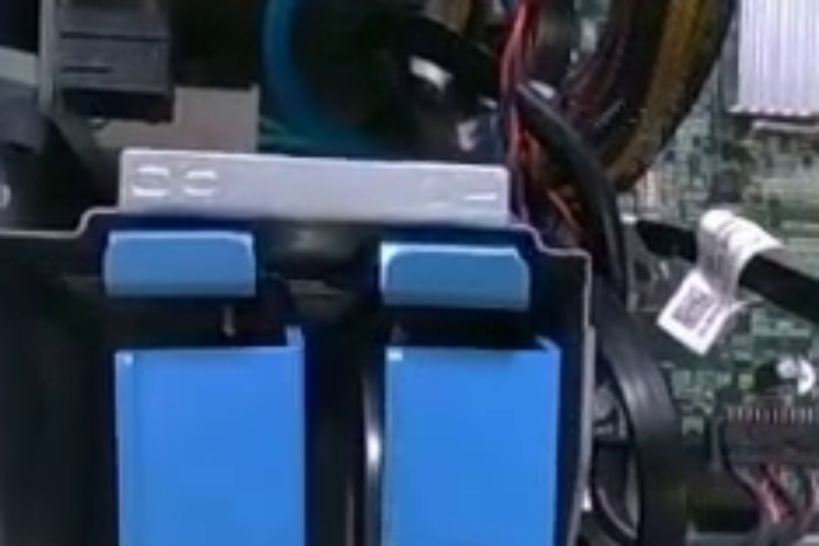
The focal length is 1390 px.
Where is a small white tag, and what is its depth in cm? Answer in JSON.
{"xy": [708, 299], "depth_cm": 21.6}
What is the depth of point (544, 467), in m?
0.160
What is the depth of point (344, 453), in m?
0.165
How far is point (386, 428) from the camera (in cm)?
15.7
